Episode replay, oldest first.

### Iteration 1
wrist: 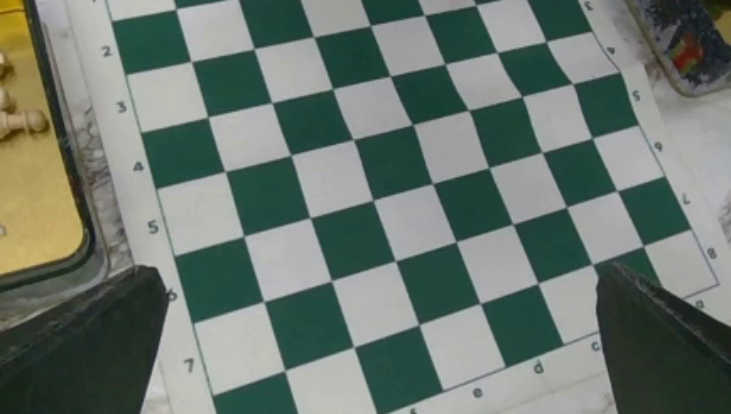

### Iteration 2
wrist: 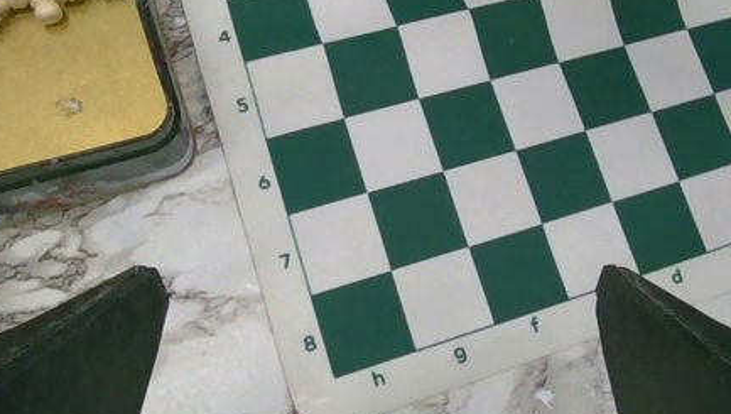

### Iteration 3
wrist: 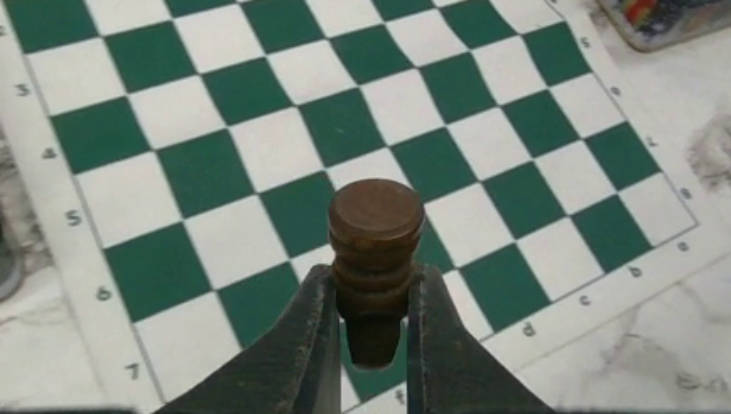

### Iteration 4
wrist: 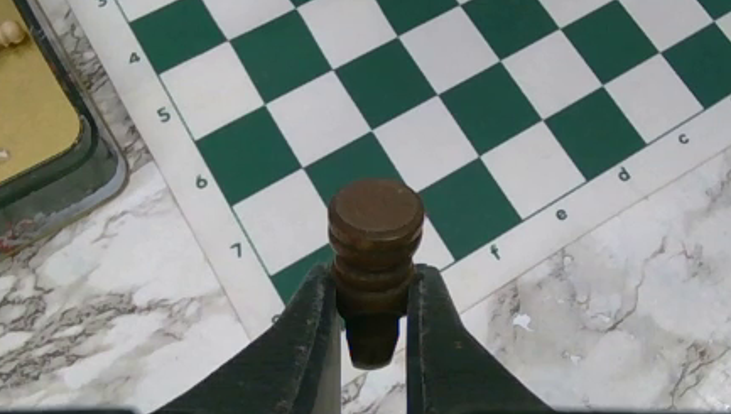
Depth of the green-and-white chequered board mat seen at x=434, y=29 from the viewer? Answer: Its depth is about 36.4 centimeters.
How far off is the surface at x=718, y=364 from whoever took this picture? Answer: Estimated at 31.5 centimeters.
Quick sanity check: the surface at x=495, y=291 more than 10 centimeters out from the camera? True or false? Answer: true
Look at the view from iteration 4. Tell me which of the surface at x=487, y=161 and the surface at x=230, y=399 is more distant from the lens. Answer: the surface at x=487, y=161
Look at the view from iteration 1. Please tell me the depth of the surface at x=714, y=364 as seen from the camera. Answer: That's 9.2 centimeters.
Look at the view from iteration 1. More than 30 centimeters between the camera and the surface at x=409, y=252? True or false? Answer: true
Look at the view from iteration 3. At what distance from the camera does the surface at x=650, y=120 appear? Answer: Estimated at 43.4 centimeters.
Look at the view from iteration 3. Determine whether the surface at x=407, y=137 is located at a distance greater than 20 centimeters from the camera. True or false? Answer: true
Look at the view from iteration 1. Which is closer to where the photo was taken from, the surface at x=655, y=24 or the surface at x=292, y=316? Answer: The surface at x=292, y=316, by the look of it.
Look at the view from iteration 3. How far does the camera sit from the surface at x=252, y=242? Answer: Approximately 34.7 centimeters.
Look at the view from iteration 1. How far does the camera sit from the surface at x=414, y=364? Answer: It's 38.5 centimeters away.
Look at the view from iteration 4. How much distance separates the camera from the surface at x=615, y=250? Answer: It's about 33.0 centimeters away.
